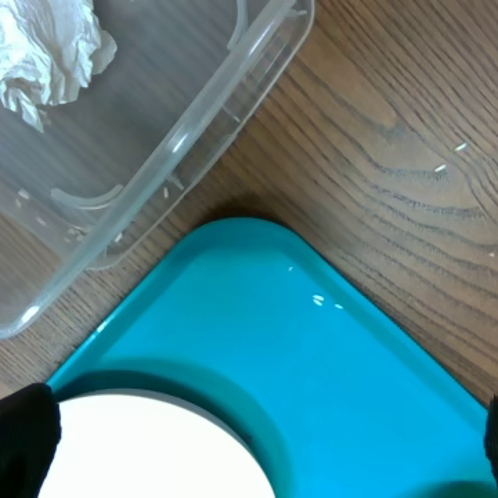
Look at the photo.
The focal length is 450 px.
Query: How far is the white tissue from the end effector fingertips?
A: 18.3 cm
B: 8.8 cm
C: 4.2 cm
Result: A
